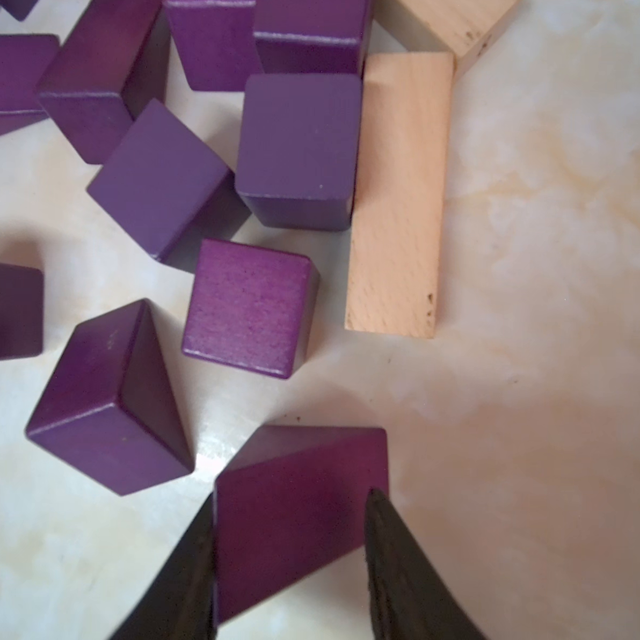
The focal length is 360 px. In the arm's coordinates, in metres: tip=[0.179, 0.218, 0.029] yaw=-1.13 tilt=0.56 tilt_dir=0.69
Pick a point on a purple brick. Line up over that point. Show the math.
Purple brick: pixel (104, 421)
Where the gripper would land: (294, 511)
Offset right in the picture ~ -0.051 m
Offset up in the picture ~ 0.021 m
Picture right, in the arm's axes = (cos(yaw), sin(yaw)) = (cos(-1.13), sin(-1.13)) = (0.427, -0.904)
Picture up, in the arm's axes = (-sin(yaw), cos(yaw)) = (0.904, 0.427)
Move = offset right * picture right + offset up * picture up = -0.051 * (0.427, -0.904) + 0.021 * (0.904, 0.427) = (-0.003, 0.055) m
Goal = tip + move = (0.179, 0.218) + (-0.003, 0.055) = (0.176, 0.273) m
Distance to move = sqrt((-0.003)**2 + 0.055**2) = 0.055 m
Lined up already (within 0.02 m)? 0.055 >= 0.02, so no
